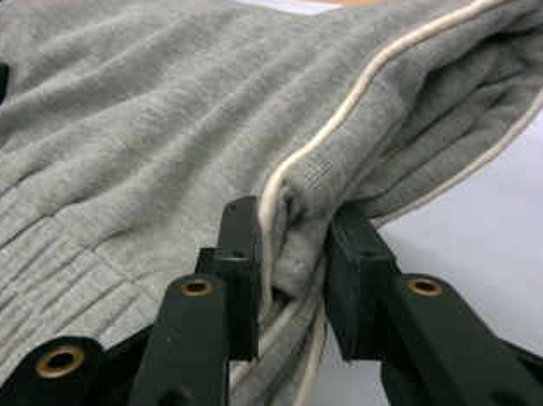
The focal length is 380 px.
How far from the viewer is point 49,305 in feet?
0.36

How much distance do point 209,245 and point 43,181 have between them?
0.07 meters

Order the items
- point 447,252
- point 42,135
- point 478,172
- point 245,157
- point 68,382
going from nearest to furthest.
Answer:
point 68,382 < point 245,157 < point 42,135 < point 447,252 < point 478,172

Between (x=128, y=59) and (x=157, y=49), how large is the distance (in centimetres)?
1.3

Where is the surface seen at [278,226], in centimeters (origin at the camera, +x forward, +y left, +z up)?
(8.2, -0.1, -0.5)

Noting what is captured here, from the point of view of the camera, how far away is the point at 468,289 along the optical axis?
20.6 centimetres

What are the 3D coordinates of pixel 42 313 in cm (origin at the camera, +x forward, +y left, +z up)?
(11.0, 7.0, -3.4)

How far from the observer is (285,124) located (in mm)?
95

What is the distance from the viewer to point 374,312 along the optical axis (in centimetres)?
7.4

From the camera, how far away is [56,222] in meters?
0.13

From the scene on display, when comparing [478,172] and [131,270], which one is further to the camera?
[478,172]

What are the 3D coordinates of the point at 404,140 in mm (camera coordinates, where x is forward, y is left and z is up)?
(91, -32, 15)

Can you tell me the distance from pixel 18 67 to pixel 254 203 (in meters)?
0.14

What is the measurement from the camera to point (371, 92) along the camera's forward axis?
3.16 inches

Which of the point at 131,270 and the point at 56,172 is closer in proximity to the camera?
the point at 131,270

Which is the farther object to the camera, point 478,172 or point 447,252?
point 478,172

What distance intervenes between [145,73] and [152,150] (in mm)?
42

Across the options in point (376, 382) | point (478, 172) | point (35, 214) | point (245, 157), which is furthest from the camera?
point (478, 172)

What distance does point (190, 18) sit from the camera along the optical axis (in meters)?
0.14

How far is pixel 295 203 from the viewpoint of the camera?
0.08 m

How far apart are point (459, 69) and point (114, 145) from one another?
0.10 meters

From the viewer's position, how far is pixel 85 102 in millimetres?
149

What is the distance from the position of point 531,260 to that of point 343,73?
0.18m
